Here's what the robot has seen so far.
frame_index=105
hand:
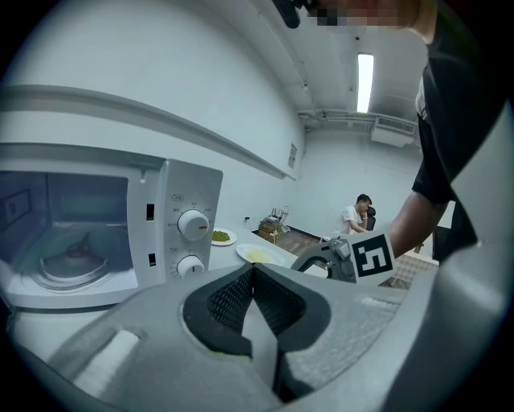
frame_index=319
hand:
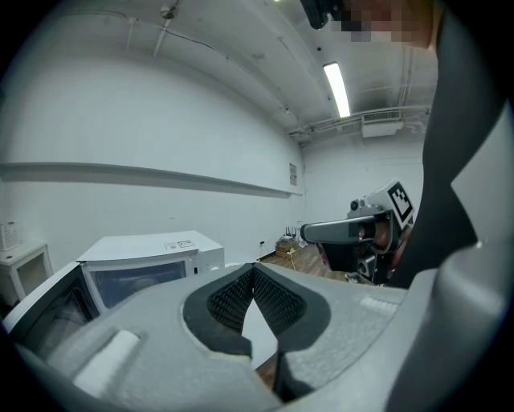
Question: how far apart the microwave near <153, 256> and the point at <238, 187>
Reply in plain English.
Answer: Between the microwave near <153, 256> and the point at <238, 187>, the distance is 1.68 metres.

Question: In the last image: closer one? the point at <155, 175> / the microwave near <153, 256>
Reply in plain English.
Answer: Between the microwave near <153, 256> and the point at <155, 175>, the nearer to the camera turns out to be the microwave near <153, 256>.

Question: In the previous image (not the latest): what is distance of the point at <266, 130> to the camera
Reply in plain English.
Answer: The point at <266, 130> has a depth from the camera of 1.76 metres.

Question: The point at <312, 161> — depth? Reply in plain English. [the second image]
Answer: From the lens, the point at <312, 161> is about 3.26 metres away.

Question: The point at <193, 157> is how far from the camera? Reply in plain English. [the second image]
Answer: The estimated depth of the point at <193, 157> from the camera is 1.23 metres.

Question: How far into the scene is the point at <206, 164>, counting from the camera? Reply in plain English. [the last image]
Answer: Seen from the camera, the point at <206, 164> lies at a depth of 1.34 metres.

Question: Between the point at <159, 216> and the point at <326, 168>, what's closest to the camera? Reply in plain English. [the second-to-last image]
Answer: In the depth comparison of the point at <159, 216> and the point at <326, 168>, the closer one is the point at <159, 216>.

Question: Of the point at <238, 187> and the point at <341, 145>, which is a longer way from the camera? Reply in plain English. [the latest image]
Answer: When the point at <238, 187> and the point at <341, 145> are compared by camera distance, the farther is the point at <341, 145>.

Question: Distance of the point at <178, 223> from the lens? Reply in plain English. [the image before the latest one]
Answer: The distance from the camera to the point at <178, 223> comes out to 0.14 metres.

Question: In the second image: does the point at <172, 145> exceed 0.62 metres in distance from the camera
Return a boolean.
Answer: true

